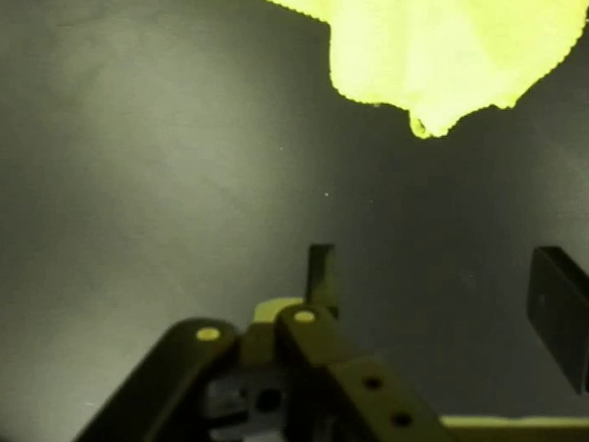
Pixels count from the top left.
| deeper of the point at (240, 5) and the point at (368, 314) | the point at (368, 314) |
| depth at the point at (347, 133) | 25.0cm |
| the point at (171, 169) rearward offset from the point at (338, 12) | 8.3cm |
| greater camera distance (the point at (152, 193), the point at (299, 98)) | the point at (152, 193) |
